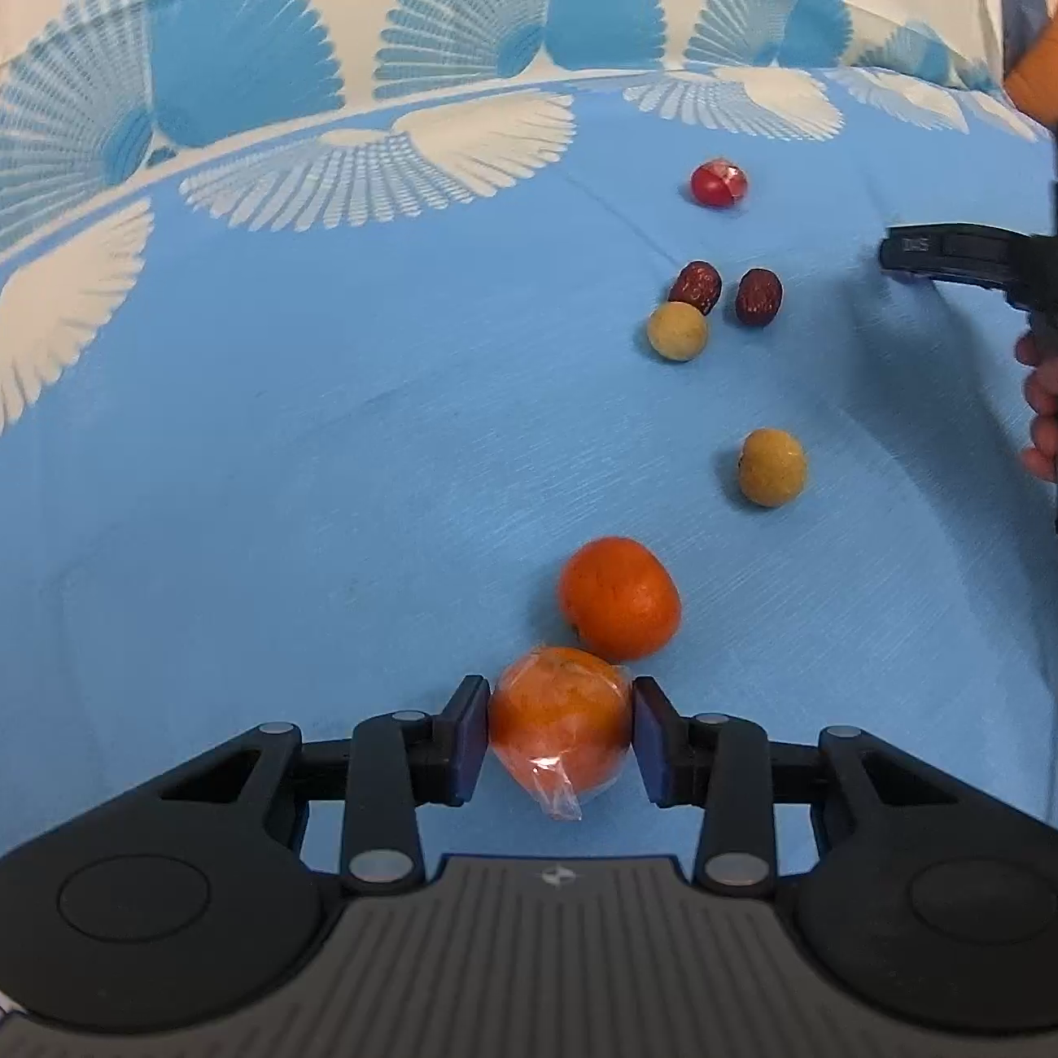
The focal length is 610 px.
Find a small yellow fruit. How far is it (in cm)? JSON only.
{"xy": [771, 468], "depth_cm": 20.3}
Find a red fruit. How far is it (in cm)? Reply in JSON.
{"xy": [717, 181], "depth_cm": 29.7}
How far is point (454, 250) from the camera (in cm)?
27.4
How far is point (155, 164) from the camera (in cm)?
27.7
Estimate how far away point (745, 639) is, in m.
0.189
